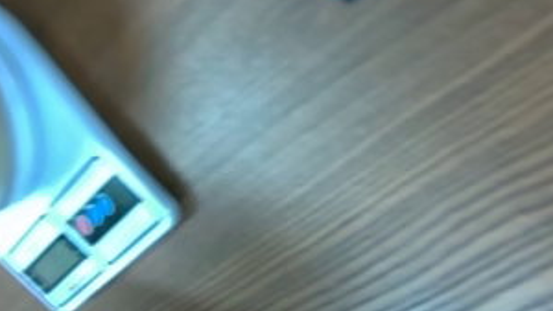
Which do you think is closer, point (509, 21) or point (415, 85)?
point (509, 21)

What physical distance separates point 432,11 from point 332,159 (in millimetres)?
92

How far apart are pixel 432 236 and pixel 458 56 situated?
95 millimetres

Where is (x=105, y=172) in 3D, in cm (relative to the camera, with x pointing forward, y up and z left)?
(35.6, -1.0, 10.1)

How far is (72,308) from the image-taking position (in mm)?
432

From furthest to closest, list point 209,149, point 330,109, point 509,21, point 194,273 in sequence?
point 194,273
point 209,149
point 330,109
point 509,21

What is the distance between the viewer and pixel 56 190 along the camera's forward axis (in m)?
0.378

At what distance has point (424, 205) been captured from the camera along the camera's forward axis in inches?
11.88

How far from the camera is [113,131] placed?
1.216 ft

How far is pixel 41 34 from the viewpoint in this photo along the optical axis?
366 mm

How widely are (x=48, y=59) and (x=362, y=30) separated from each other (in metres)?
0.193

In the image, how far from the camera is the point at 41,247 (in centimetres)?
41.0

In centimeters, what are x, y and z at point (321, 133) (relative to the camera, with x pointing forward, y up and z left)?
(31.1, 1.2, -2.4)

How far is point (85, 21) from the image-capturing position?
13.69 inches

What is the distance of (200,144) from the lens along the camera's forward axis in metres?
0.347

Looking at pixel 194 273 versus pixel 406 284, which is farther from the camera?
pixel 194 273

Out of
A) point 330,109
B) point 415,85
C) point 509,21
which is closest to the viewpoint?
point 509,21

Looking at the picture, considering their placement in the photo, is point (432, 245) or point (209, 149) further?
point (209, 149)

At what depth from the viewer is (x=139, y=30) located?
335 mm

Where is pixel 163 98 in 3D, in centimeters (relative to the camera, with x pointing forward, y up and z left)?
(34.5, 3.3, 6.5)

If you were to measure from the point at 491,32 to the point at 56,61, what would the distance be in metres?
0.255

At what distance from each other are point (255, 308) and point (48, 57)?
0.202 m

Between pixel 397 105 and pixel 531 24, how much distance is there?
7.0 centimetres
